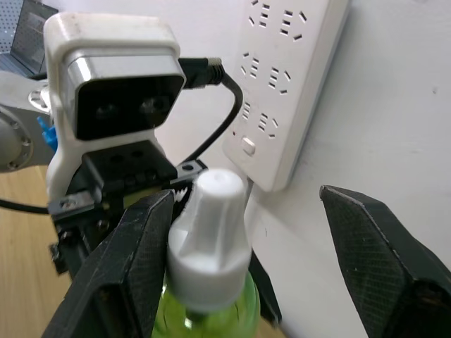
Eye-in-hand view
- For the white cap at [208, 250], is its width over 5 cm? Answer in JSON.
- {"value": false}
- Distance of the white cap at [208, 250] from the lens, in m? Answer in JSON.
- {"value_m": 0.083}
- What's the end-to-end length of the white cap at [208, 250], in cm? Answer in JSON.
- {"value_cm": 4.6}
